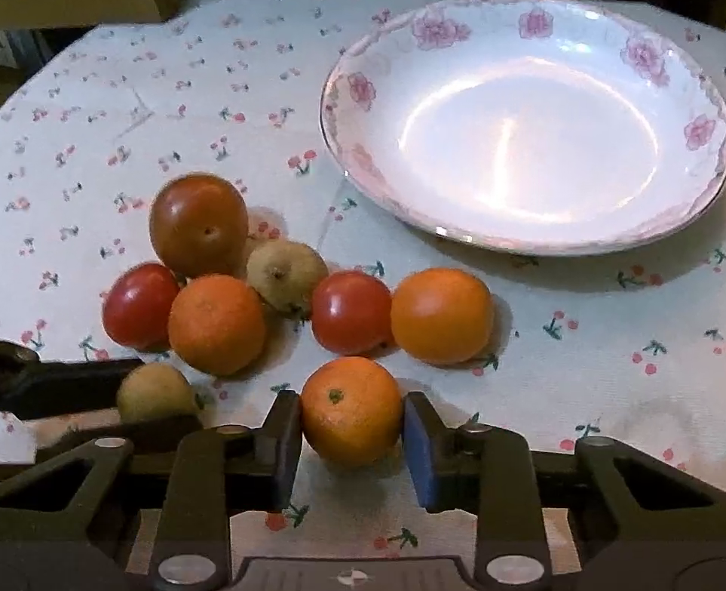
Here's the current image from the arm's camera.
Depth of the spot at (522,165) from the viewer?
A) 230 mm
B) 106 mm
A
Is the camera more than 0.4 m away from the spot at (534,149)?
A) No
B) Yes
A
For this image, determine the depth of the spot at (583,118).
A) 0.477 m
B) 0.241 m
B
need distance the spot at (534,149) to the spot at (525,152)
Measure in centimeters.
0.4 cm.
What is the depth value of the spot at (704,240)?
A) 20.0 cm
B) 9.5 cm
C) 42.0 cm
A
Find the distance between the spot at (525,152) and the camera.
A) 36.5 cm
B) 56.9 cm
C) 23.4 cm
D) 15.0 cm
C
